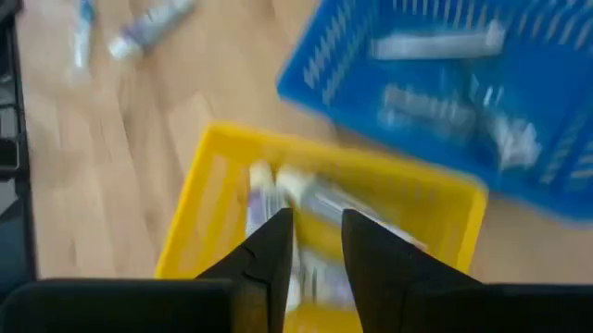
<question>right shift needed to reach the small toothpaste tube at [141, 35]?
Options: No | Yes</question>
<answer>No</answer>
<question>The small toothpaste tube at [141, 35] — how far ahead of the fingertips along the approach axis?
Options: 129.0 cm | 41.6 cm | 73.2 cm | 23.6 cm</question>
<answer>23.6 cm</answer>
